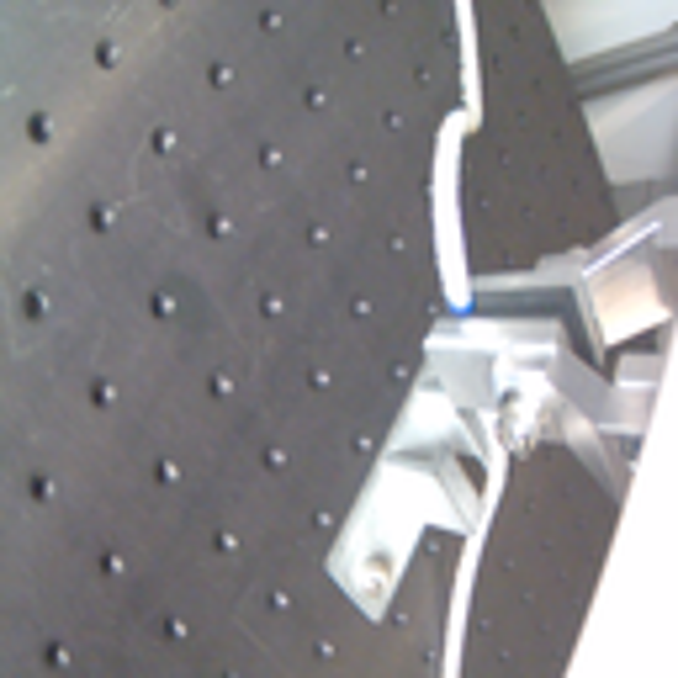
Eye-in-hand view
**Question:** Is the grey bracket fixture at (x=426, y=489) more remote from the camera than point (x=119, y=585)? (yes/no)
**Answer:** yes

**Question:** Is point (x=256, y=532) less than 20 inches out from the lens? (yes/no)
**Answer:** yes

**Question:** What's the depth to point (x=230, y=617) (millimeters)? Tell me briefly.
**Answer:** Seen from the camera, point (x=230, y=617) lies at a depth of 173 millimeters.

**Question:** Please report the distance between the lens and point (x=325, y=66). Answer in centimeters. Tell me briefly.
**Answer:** Point (x=325, y=66) appears at a camera distance of 20 centimeters.

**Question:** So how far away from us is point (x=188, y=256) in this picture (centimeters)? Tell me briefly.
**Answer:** From where the picture was taken, point (x=188, y=256) is about 17 centimeters away.

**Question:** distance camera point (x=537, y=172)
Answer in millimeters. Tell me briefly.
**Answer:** In this image, the depth of point (x=537, y=172) is roughly 277 millimeters.

